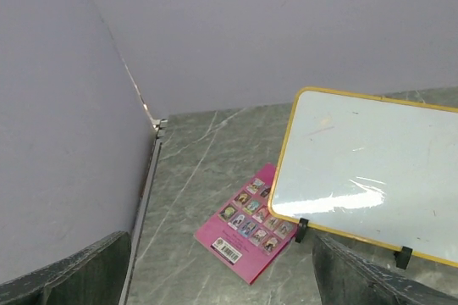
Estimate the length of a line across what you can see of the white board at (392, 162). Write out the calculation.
Real size ≈ 21.1 cm
Endpoints: (372, 243), (408, 101)
Size in pixels = √((408 - 372)² + (243 - 101)²) = 146 px
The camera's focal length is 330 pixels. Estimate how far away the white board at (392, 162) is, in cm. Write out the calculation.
Distance from the camera = focal length · real size / size in pixels = 330 · 21.1 / 146 = 47.7 cm
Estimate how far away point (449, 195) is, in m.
0.452
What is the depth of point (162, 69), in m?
0.672
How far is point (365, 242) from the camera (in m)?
0.508
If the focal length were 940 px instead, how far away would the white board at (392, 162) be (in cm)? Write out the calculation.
Distance from the camera = focal length · real size / size in pixels = 940 · 21.1 / 146 = 135.8 cm
